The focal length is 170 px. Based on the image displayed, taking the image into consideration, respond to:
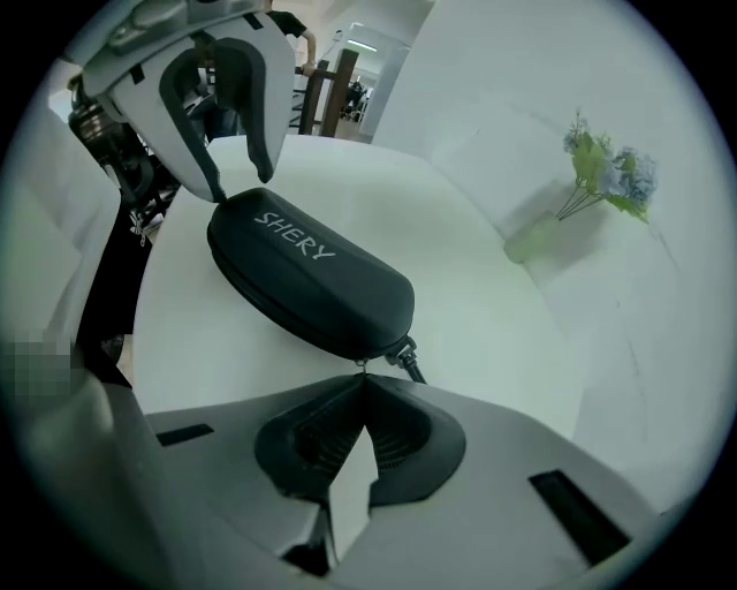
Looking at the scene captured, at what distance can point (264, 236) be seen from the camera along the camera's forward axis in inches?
3.98

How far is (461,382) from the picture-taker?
0.139 m

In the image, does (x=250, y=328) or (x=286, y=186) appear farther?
(x=286, y=186)

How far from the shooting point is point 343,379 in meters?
0.098

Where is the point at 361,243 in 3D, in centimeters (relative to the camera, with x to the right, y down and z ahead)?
(-0.8, -5.3, 19.0)

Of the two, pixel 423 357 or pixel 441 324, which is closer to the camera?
pixel 423 357

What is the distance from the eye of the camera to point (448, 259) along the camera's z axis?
0.227m

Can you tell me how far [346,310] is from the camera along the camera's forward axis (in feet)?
0.332

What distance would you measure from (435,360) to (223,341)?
168 millimetres

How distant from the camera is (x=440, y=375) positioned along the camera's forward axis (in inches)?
5.42

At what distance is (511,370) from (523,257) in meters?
0.252

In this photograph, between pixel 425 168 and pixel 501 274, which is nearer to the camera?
pixel 501 274

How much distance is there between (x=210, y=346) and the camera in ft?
0.302

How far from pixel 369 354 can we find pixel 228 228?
13.0 centimetres

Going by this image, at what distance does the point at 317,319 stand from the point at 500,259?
34.8cm

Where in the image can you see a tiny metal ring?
(362,364)

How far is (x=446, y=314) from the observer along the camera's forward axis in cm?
17.5

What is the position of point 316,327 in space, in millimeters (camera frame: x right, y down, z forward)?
(-31, 22, 101)
